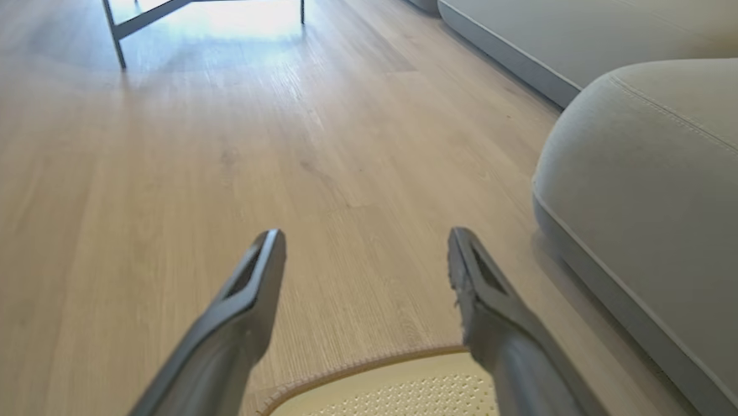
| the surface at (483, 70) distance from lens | 138 cm. |
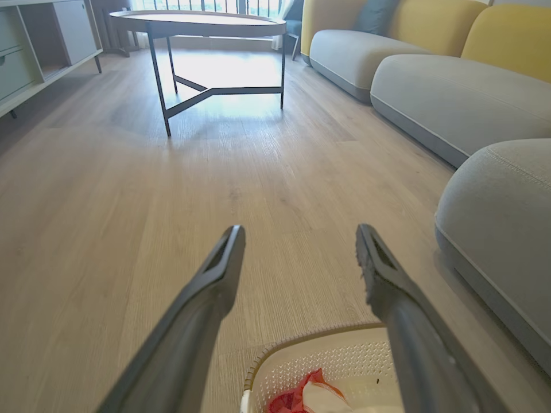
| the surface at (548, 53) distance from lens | 110 cm. |
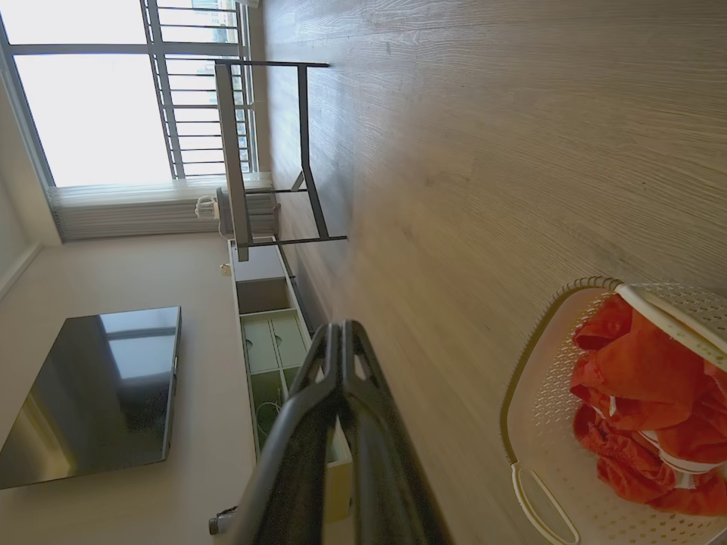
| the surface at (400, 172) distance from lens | 107 cm. |
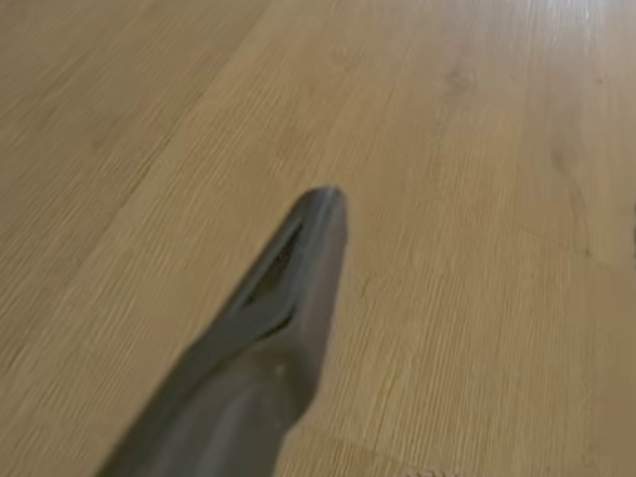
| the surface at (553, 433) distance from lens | 69 cm. |
